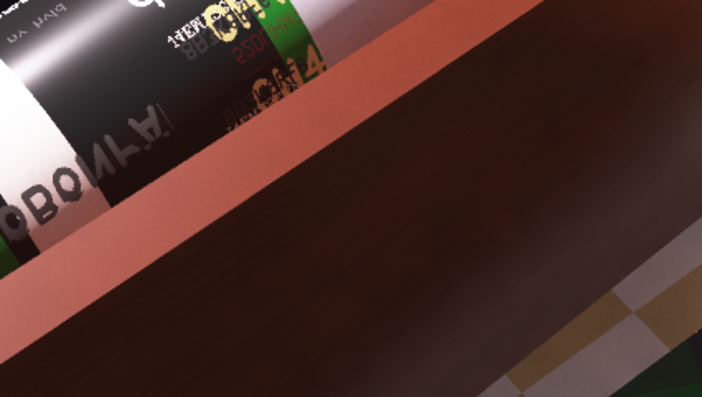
<question>What's the distance from my viewpoint to the spot at pixel (173, 363)? In cm, please. Tell me briefly.</question>
<answer>Around 28 cm.</answer>
<question>What distance separates the bottle at (124, 71) from the spot at pixel (673, 294)? In cm, please. Tell me briefly.</question>
<answer>The distance is about 20 cm.</answer>
<question>Can you tell how far the bottle at (124, 71) is from the camera? In cm, please. Tell me briefly.</question>
<answer>It's roughly 31 cm from the lens.</answer>
